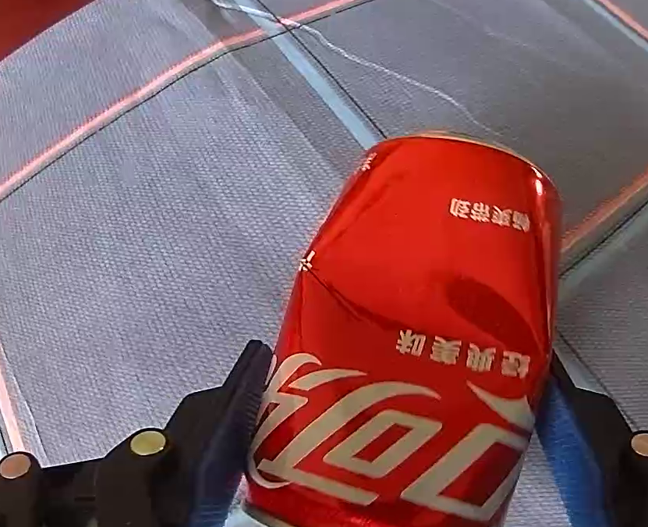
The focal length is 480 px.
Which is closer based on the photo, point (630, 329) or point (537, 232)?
point (537, 232)

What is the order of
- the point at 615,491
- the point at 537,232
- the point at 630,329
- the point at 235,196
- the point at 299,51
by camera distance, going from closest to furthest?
the point at 615,491
the point at 537,232
the point at 630,329
the point at 235,196
the point at 299,51

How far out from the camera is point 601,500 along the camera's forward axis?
6.3 centimetres

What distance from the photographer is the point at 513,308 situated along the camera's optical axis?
3.49 inches

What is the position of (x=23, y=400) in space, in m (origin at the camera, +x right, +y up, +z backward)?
(-0.105, -0.048, -0.137)

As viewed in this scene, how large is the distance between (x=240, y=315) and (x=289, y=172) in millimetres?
53

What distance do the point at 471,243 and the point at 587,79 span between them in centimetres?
14.2

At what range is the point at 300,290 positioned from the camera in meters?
0.102

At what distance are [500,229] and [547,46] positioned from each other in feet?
0.479

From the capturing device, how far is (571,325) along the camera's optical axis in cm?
13.5

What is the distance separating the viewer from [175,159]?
6.74 inches

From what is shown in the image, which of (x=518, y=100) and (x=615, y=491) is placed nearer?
(x=615, y=491)

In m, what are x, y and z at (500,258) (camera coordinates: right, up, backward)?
(0.035, 0.001, -0.092)

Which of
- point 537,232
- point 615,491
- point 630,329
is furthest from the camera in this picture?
point 630,329

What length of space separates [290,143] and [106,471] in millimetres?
129

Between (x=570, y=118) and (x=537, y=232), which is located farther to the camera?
(x=570, y=118)

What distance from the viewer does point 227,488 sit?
8.1 cm

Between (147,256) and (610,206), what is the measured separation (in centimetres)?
16.5

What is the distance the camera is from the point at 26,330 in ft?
0.485

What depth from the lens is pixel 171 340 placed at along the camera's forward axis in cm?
14.3

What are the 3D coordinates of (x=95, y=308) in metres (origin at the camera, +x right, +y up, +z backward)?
(-0.078, -0.016, -0.149)

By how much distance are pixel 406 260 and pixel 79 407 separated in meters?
0.114

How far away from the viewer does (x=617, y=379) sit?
0.126m
